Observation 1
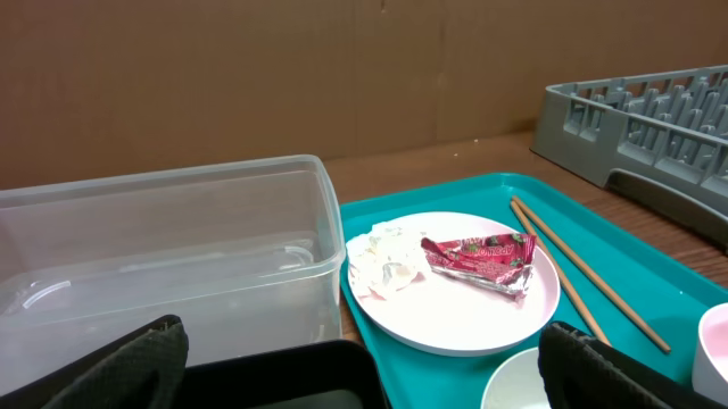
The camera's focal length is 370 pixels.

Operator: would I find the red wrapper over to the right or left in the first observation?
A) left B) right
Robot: B) right
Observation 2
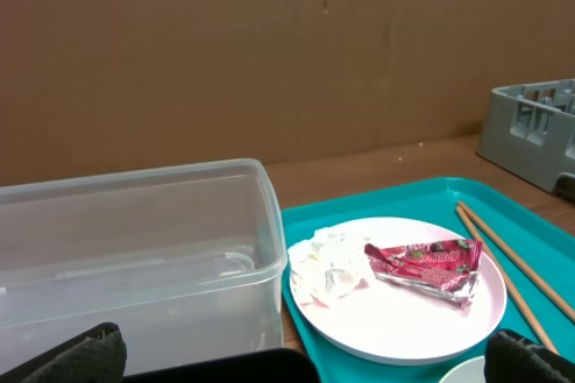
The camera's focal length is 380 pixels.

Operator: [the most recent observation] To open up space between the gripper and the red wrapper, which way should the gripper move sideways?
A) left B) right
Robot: A) left
